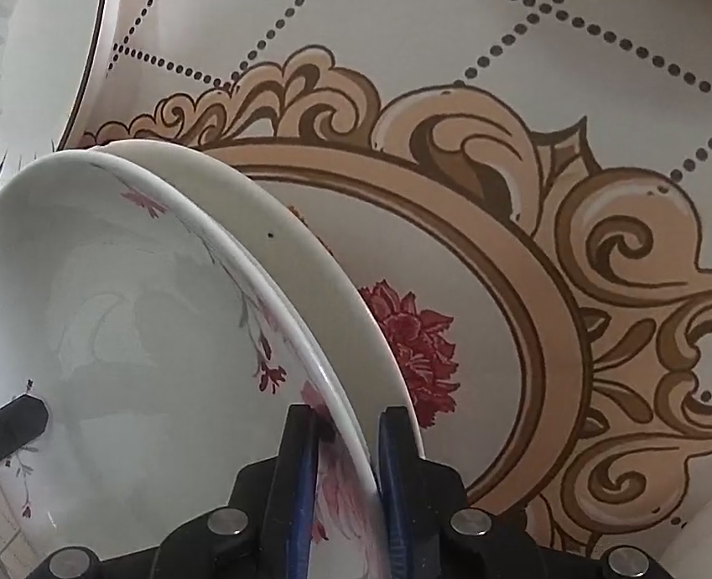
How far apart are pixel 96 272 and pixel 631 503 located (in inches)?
7.82

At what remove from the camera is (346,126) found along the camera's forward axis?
152 millimetres

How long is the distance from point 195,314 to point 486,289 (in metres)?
0.088

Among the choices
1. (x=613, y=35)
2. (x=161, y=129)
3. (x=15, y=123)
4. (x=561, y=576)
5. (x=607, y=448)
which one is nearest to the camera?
(x=561, y=576)

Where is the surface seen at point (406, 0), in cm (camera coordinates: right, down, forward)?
(1.5, -8.5, 13.6)

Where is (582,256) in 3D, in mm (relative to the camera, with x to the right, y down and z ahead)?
(62, -9, 132)

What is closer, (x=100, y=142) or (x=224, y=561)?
(x=224, y=561)

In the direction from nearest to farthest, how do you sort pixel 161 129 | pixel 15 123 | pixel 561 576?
pixel 561 576, pixel 161 129, pixel 15 123

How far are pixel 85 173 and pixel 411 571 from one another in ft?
0.436

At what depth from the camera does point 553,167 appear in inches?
5.13

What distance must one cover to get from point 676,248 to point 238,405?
0.137 metres

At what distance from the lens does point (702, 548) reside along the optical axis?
90 millimetres

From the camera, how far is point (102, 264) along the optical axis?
0.550ft

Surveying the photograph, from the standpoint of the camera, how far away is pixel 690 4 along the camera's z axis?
0.103 metres

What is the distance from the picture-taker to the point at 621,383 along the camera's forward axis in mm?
134

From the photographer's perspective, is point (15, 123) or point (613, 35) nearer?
point (613, 35)

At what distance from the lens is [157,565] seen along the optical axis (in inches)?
2.59

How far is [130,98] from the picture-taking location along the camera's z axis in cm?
18.6

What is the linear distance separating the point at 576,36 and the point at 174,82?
14.0 centimetres

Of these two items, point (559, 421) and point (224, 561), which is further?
point (559, 421)

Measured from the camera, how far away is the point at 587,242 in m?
0.131

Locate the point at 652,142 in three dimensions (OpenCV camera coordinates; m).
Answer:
(0.079, -0.039, 0.117)

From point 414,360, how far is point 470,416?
0.083ft
